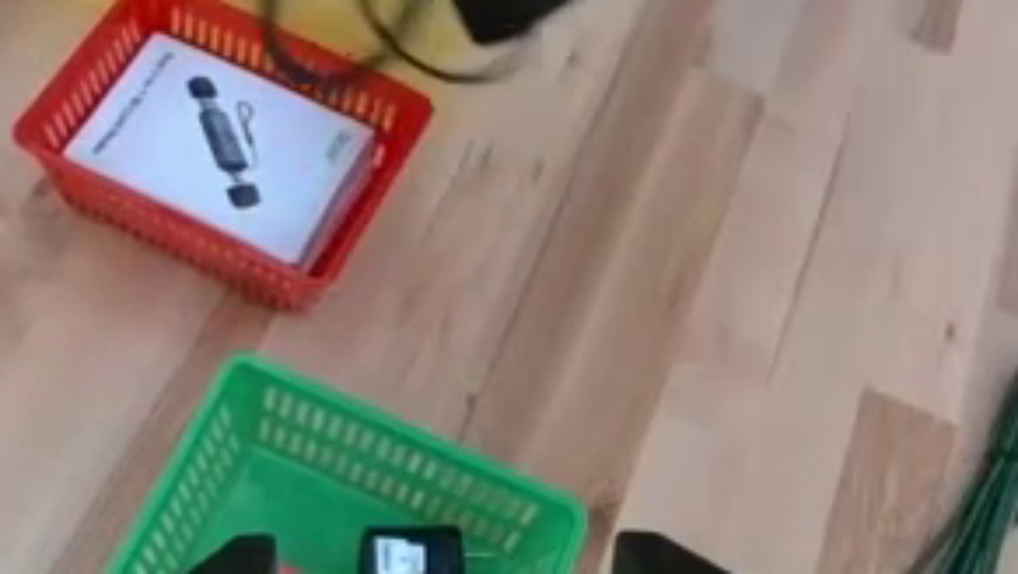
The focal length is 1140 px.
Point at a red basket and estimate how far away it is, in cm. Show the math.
Location: (162, 8)
Opposite edges: (71, 60), (374, 214)
Apparent span = √((374 − 71)² + (214 − 60)²) = 340 px
Real span ≈ 15.2 cm
Depth = focal length × real span / apparent span = 1140 × 15.2 / 340 = 51.0 cm
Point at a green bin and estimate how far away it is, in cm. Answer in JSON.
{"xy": [302, 467], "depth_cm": 48.4}
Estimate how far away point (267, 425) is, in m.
0.471
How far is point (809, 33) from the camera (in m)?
0.628
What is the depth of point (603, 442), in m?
0.509
